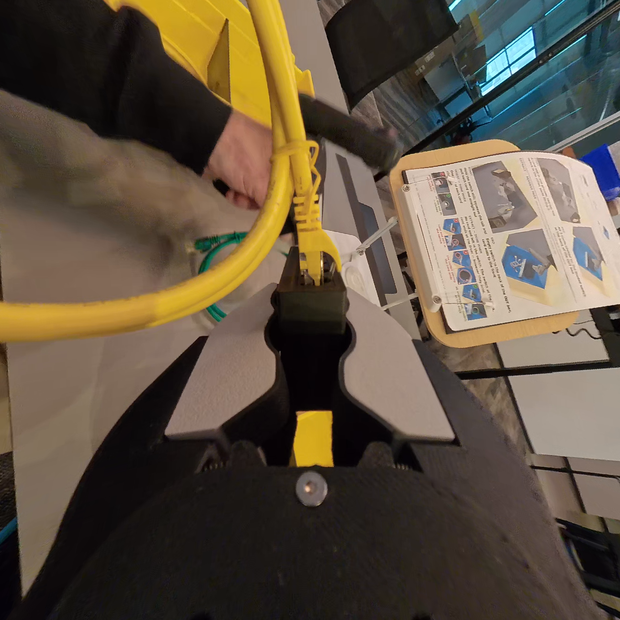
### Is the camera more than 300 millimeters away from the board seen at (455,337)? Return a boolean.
true

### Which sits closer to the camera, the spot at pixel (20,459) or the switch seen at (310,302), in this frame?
the switch seen at (310,302)

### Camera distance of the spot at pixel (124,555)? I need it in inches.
1.6 inches

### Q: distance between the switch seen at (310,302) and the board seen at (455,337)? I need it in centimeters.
38.1 centimeters

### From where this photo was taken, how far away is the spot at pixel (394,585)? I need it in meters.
0.039 meters

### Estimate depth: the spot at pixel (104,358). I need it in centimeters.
24.3 centimeters

